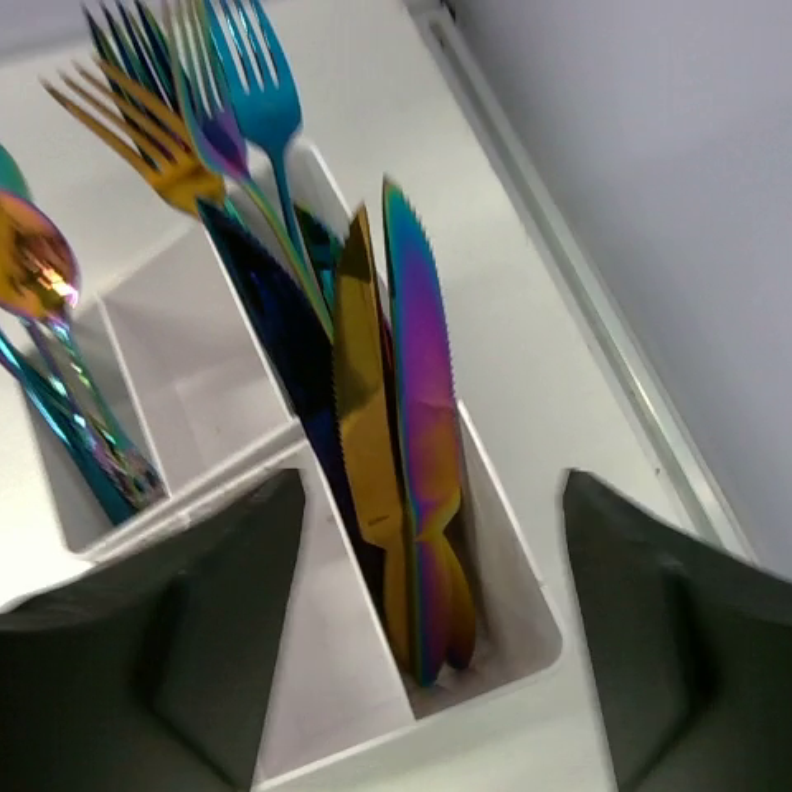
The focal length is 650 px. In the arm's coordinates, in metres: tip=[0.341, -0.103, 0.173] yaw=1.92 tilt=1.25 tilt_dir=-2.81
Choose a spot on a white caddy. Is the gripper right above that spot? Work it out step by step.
White caddy: pixel (340, 725)
Spot straight below the gripper: (421, 529)
Error right in the image: about -0.031 m
Error up in the image: about -0.064 m
Image right, in the arm's axes = (cos(yaw), sin(yaw)) = (cos(1.92), sin(1.92)) = (-0.342, 0.940)
Image up, in the arm's axes = (-sin(yaw), cos(yaw)) = (-0.940, -0.342)
Move = error right * image right + error up * image up = -0.031 * (-0.342, 0.940) + (-0.064) * (-0.940, -0.342) = (0.071, -0.007) m
New position = tip + move = (0.341, -0.103) + (0.071, -0.007) = (0.412, -0.110) m
Distance to move = sqrt(0.071^2 + (-0.007)^2) = 0.071 m
Lined up (within 0.02 m)? 0.071 >= 0.02, so no
